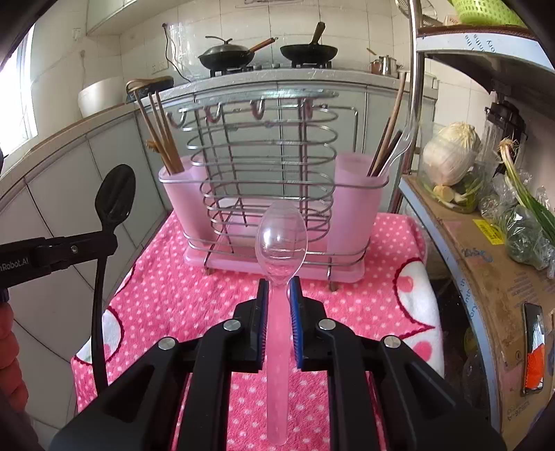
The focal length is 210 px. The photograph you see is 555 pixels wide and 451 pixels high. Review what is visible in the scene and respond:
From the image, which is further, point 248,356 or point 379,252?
point 379,252

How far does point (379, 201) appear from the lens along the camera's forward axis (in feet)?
0.689

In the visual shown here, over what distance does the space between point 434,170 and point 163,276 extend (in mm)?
579

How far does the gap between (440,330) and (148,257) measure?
0.485 metres

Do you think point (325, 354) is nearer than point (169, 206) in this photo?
Yes

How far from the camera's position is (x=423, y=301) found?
24.1cm

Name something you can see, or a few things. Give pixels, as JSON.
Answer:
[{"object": "clear spoon", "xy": [281, 236]}]

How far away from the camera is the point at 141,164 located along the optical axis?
3.266ft

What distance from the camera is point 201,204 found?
0.266m

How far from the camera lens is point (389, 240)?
0.341 m

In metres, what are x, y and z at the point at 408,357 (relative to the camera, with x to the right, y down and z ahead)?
(0.044, 0.044, 0.053)

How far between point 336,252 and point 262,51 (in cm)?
148.2

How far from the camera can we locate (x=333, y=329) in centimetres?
7.6

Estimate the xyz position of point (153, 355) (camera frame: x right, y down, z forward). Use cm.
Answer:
(-4.3, 4.3, 5.4)

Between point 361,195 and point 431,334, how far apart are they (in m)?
0.205

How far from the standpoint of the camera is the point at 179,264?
34.0cm

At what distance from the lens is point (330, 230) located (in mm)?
253

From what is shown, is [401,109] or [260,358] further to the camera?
[401,109]
